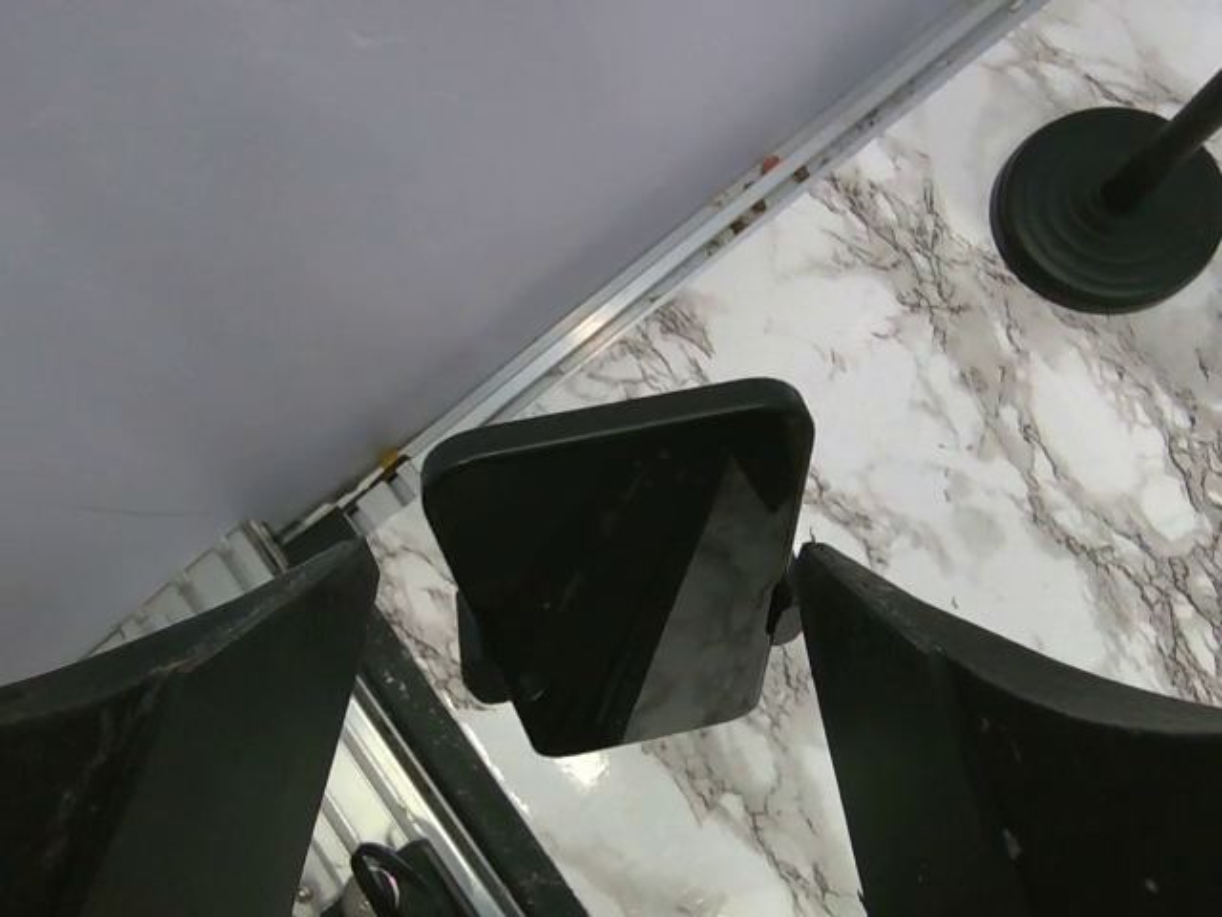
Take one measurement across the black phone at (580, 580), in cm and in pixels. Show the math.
Actual size ≈ 6.7 cm
Edges: (465, 602), (791, 542)
Size in the image = sqrt((791 - 465)^2 + (602 - 542)^2) = 331 px
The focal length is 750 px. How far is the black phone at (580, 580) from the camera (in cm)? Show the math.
Distance = focal length * actual size / size in the image = 750 * 6.7 / 331 = 15.2 cm
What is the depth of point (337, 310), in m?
0.32
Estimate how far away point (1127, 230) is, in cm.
37.9
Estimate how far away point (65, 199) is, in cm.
20.3
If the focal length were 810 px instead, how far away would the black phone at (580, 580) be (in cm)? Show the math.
Distance = focal length * actual size / size in the image = 810 * 6.7 / 331 = 16.4 cm
